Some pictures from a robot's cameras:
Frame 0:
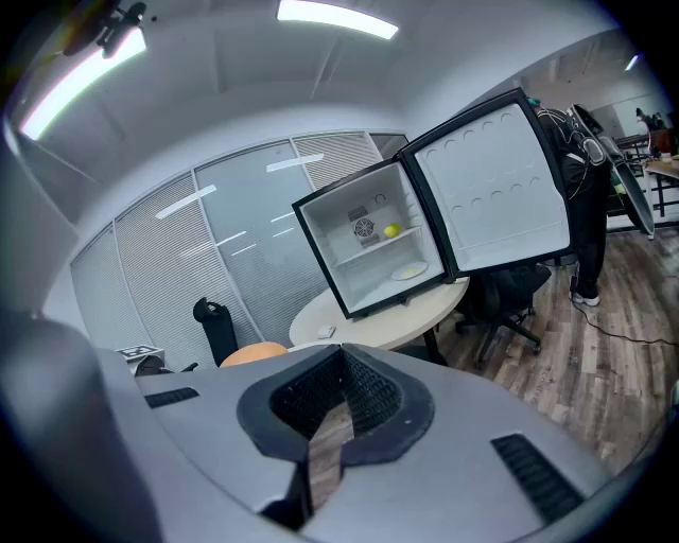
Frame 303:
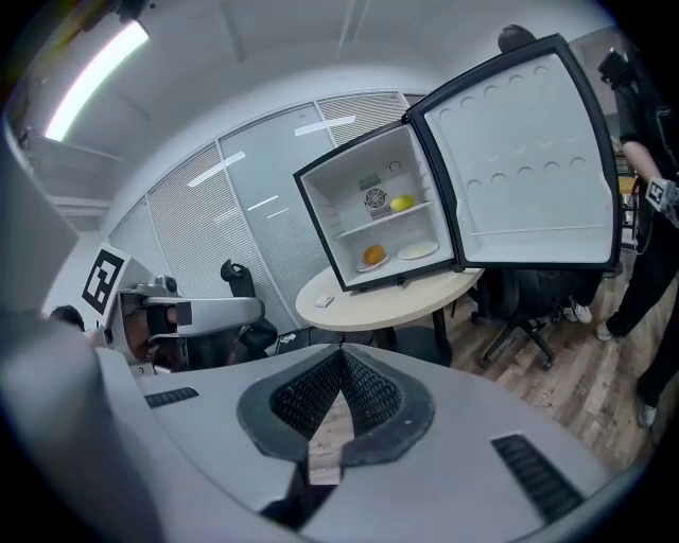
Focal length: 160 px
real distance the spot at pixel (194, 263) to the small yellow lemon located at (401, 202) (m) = 1.9
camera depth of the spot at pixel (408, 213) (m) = 0.6
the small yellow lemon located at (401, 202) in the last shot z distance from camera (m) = 0.5
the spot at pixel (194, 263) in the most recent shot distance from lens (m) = 1.3
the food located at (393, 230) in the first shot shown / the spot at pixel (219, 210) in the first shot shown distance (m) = 1.5
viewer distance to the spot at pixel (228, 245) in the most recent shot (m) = 1.4
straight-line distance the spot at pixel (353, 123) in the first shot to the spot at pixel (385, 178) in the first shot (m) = 2.0
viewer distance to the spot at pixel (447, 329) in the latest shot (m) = 1.0
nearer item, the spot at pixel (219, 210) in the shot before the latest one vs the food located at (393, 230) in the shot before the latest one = food located at (393, 230) in the shot before the latest one
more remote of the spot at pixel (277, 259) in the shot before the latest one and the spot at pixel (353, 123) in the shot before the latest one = spot at pixel (353, 123) in the shot before the latest one
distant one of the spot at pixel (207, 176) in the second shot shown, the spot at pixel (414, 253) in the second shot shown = spot at pixel (207, 176) in the second shot shown
